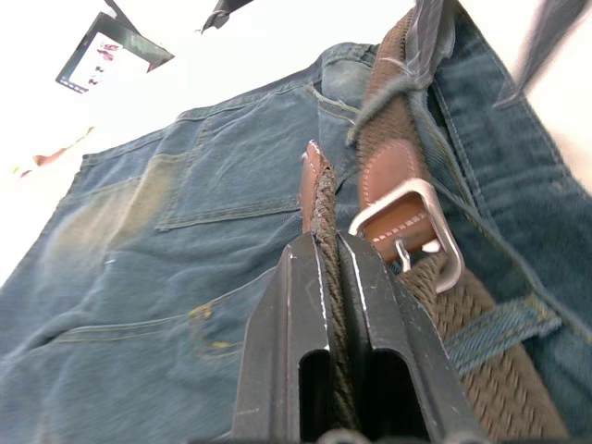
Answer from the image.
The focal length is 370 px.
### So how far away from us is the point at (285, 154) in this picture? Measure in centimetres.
roughly 28.7 centimetres

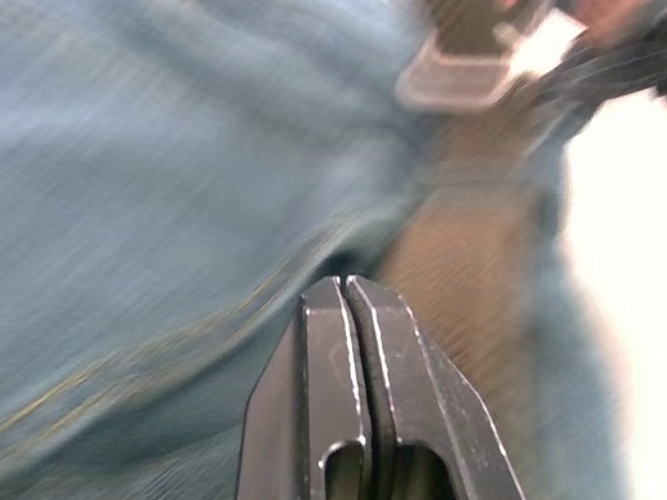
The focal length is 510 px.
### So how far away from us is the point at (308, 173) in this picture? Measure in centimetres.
roughly 16.8 centimetres

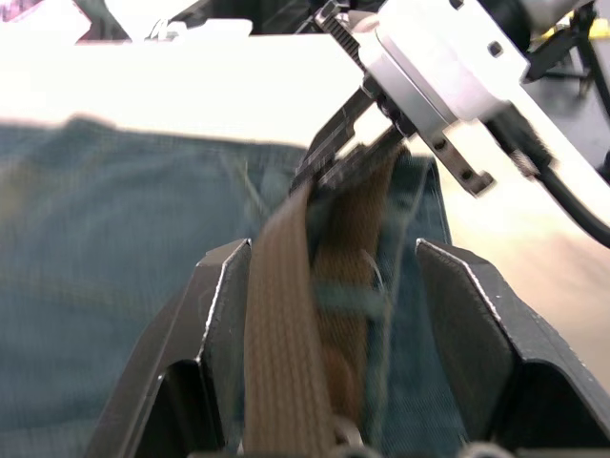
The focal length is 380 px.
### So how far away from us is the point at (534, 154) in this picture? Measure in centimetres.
roughly 14.5 centimetres

